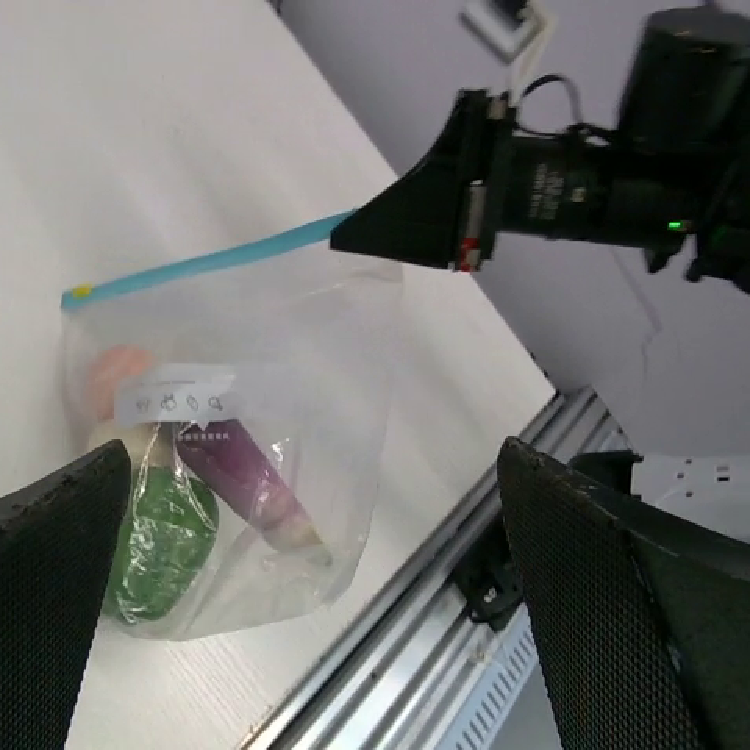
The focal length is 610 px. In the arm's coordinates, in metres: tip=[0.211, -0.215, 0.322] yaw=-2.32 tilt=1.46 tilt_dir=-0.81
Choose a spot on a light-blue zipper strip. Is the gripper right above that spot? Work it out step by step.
Light-blue zipper strip: at (311, 233)
Where the gripper would land: (63, 641)
Error right in the image: about 0.076 m
Error up in the image: about 0.234 m
Image right, in the arm's axes = (cos(yaw), sin(yaw)) = (cos(-2.32), sin(-2.32)) = (-0.681, -0.732)
Image up, in the arm's axes = (-sin(yaw), cos(yaw)) = (0.732, -0.681)
Move = error right * image right + error up * image up = 0.076 * (-0.681, -0.732) + 0.234 * (0.732, -0.681) = (0.120, -0.215) m
Goal = tip + move = (0.211, -0.215) + (0.120, -0.215) = (0.331, -0.430) m
Distance to move = sqrt(0.120^2 + (-0.215)^2) = 0.246 m
Lined up (within 0.02 m)? 0.246 >= 0.02, so no
